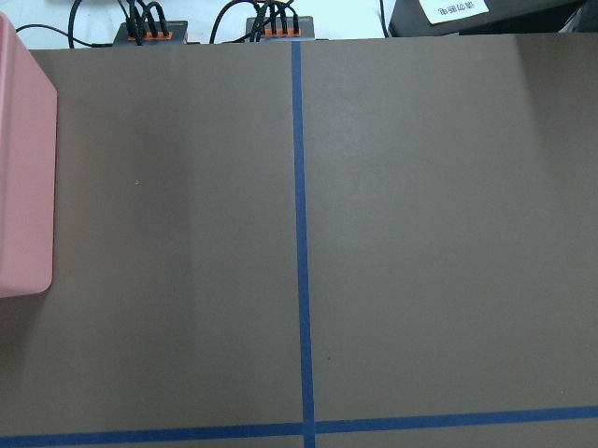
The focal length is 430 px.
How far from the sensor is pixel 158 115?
0.460 meters

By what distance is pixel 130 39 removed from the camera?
0.575 metres

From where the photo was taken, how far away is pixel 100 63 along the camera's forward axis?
476 mm

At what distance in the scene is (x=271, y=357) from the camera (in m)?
0.391

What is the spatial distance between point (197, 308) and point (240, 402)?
3.64 inches

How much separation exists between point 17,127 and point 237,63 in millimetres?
227

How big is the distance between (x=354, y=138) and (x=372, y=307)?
0.176 metres

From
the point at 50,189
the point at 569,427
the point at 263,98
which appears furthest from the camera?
the point at 263,98

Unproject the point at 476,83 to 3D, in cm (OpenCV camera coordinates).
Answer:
(19.4, -15.4, 47.6)

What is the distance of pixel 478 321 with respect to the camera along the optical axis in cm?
40.2

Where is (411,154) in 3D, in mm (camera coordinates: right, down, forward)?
(116, -71, 451)

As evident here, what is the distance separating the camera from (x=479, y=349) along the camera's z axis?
39.5cm

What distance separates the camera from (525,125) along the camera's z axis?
18.18 inches

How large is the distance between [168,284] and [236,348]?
0.291ft

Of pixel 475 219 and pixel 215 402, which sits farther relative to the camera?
pixel 475 219

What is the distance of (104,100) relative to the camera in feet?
1.521

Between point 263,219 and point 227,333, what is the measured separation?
114mm

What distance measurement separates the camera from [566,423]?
37.8cm

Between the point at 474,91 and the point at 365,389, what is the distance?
33.4 cm

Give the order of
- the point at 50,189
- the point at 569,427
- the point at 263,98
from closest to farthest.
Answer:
the point at 569,427 → the point at 50,189 → the point at 263,98

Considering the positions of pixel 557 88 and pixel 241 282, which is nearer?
pixel 241 282

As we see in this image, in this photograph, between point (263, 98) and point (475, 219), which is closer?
point (475, 219)

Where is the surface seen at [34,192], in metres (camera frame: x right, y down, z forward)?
(-0.237, -0.027, 0.384)
